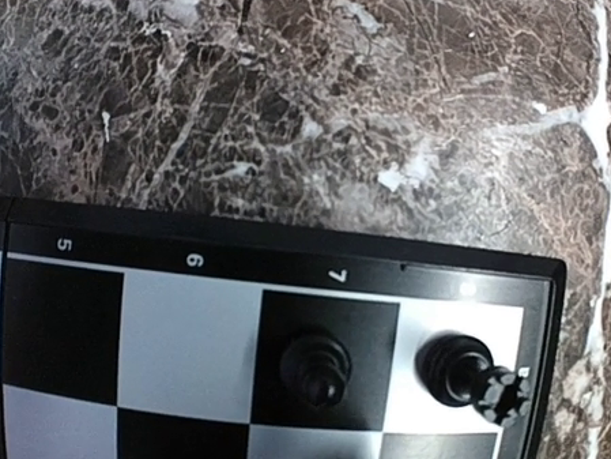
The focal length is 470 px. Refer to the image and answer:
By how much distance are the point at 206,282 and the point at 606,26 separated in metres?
0.16

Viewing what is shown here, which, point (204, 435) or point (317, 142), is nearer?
point (204, 435)

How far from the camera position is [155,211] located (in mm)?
102

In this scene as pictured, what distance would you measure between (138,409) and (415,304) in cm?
6.9

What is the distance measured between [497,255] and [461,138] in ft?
0.12

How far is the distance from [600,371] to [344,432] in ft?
0.30

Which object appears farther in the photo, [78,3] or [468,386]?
[78,3]

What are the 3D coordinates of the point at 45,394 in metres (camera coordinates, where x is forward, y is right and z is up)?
(0.096, -0.063, -0.039)

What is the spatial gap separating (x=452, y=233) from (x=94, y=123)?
0.334ft

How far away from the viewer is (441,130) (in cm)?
12.4

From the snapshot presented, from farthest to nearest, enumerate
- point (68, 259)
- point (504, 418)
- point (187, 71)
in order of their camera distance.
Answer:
point (187, 71) > point (68, 259) > point (504, 418)

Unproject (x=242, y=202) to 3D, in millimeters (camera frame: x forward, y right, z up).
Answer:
(119, -16, 7)

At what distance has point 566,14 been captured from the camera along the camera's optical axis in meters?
0.13

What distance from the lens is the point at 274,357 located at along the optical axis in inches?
3.99

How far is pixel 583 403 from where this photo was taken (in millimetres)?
125

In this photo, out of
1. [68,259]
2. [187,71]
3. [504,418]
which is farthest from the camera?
[187,71]

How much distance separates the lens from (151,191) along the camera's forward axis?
11.7 centimetres

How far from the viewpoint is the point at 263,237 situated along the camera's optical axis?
0.10 m

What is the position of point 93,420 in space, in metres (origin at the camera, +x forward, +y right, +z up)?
(0.097, -0.051, -0.045)

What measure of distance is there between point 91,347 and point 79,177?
0.05 metres

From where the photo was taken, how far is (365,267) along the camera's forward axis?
0.10 meters

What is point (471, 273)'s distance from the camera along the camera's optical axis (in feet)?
0.35

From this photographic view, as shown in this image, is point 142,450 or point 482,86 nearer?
point 142,450
